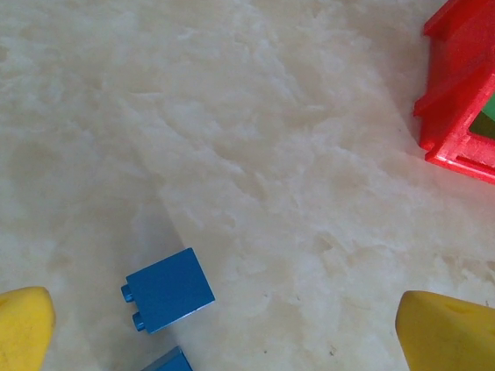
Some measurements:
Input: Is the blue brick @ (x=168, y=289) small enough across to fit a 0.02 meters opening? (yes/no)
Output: No
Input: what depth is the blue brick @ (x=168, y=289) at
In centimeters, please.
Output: 18.2 centimeters
